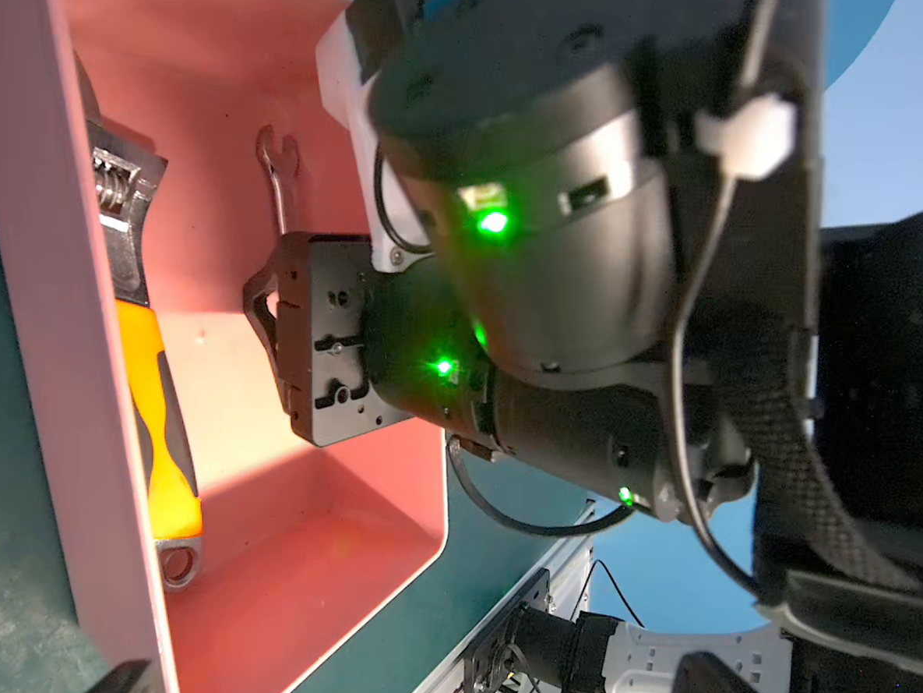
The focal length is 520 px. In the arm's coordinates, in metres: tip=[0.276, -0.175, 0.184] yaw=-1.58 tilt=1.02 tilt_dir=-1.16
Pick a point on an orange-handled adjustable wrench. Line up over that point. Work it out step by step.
Orange-handled adjustable wrench: pixel (153, 361)
Going straight down, the gripper lands at: (120, 501)
Gap right in the picture ≈ 0.036 m
Gap up in the picture ≈ 0.031 m
Picture right, in the arm's axes = (cos(yaw), sin(yaw)) = (cos(-1.58), sin(-1.58)) = (-0.009, -1.000)
Picture up, in the arm's axes = (-sin(yaw), cos(yaw)) = (1.000, -0.009)
Move = gap right × picture right + gap up × picture up = 0.036 × (-0.009, -1.000) + 0.031 × (1.000, -0.009) = (0.031, -0.036) m
Target = tip + move = (0.276, -0.175) + (0.031, -0.036) = (0.307, -0.211) m
Length of the move = √(0.031² + (-0.036)²) = 0.048 m
Lined up already (within 0.02 m)? 0.048 ≥ 0.02, so no
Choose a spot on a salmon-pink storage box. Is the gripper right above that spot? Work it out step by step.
Salmon-pink storage box: pixel (8, 199)
Going straight down, the gripper lands at: (120, 501)
Gap right in the picture ≈ -0.009 m
Gap up in the picture ≈ 0.084 m
Picture right, in the arm's axes = (cos(yaw), sin(yaw)) = (cos(-1.58), sin(-1.58)) = (-0.009, -1.000)
Picture up, in the arm's axes = (-sin(yaw), cos(yaw)) = (1.000, -0.009)
Move = gap right × picture right + gap up × picture up = -0.009 × (-0.009, -1.000) + 0.084 × (1.000, -0.009) = (0.084, 0.008) m
Target = tip + move = (0.276, -0.175) + (0.084, 0.008) = (0.360, -0.167) m
Length of the move = √(0.084² + 0.008²) = 0.084 m
Lined up (within 0.02 m)? 0.084 ≥ 0.02, so no
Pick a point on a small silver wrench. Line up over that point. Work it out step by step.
Small silver wrench: pixel (278, 176)
Going straight down, the gripper lands at: (120, 501)
Gap right in the picture ≈ 0.110 m
Gap up in the picture ≈ 0.110 m
Picture right, in the arm's axes = (cos(yaw), sin(yaw)) = (cos(-1.58), sin(-1.58)) = (-0.009, -1.000)
Picture up, in the arm's axes = (-sin(yaw), cos(yaw)) = (1.000, -0.009)
Move = gap right × picture right + gap up × picture up = 0.110 × (-0.009, -1.000) + 0.110 × (1.000, -0.009) = (0.109, -0.111) m
Target = tip + move = (0.276, -0.175) + (0.109, -0.111) = (0.385, -0.286) m
Length of the move = √(0.109² + (-0.111)²) = 0.156 m
Lined up already (within 0.02 m)? 0.156 ≥ 0.02, so no
